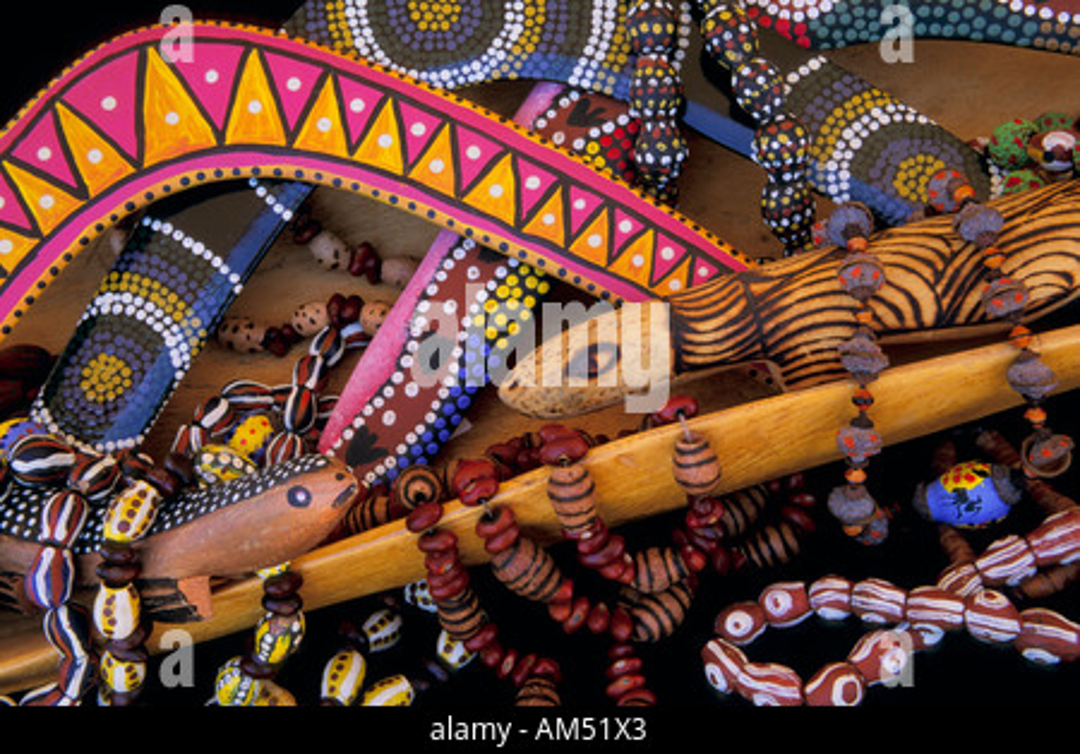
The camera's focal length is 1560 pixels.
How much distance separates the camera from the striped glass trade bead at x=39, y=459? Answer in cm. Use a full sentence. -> Looking through the camera, the striped glass trade bead at x=39, y=459 is about 38.0 centimetres away.
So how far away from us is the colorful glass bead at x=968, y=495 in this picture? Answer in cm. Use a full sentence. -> The distance from the camera to the colorful glass bead at x=968, y=495 is 37.4 centimetres.
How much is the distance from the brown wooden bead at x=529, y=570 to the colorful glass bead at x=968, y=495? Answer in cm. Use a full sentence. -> The 3D distance between the brown wooden bead at x=529, y=570 and the colorful glass bead at x=968, y=495 comes to 10.7 centimetres.
